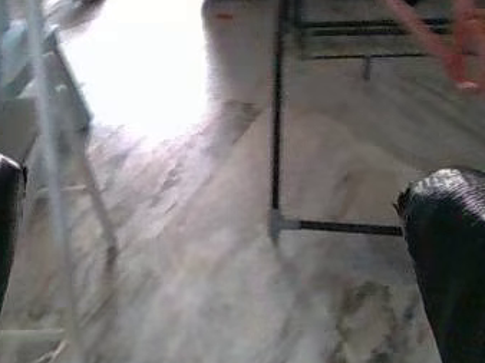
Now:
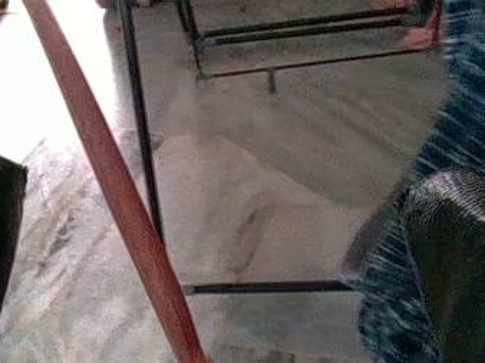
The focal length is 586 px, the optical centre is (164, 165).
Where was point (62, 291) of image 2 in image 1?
[175, 220]
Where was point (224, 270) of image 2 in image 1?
[322, 216]
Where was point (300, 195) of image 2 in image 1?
[392, 164]
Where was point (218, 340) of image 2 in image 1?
[318, 269]
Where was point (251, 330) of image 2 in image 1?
[348, 265]
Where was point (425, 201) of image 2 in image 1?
on the gripper
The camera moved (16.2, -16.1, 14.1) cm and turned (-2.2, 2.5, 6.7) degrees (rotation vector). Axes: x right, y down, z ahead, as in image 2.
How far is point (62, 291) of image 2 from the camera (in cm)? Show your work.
Same point in image 1: (175, 220)
Lens distortion: small
Corrected for the turn = (175, 220) rotated by (2.2, -2.5, -6.7) degrees = (154, 197)
Shift in y = 197 − 291 = -94 px
Pixels from centre = 197 − 165 = 32 px
Depth = (focal length × move down − pixels from centre × move ahead) ÷ shift = (586 × (-16.1) − 32 × 14.1) ÷ (-94) = (-9434.6 − 451.2) ÷ (-94) = -9885.8 ÷ (-94) = 105.2 cm
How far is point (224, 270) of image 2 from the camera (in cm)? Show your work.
Same point in image 1: (322, 216)
Lens distortion: small
Corrected for the turn = (322, 216) rotated by (2.2, -2.5, -6.7) degrees = (298, 176)
Shift in y = 176 − 270 = -94 px
Pixels from centre = 176 − 165 = 11 px
Depth = (focal length × move down − pixels from centre × move ahead) ÷ shift = (586 × (-16.1) − 11 × 14.1) ÷ (-94) = (-9434.6 − 155.1) ÷ (-94) = -9589.7 ÷ (-94) = 102.0 cm
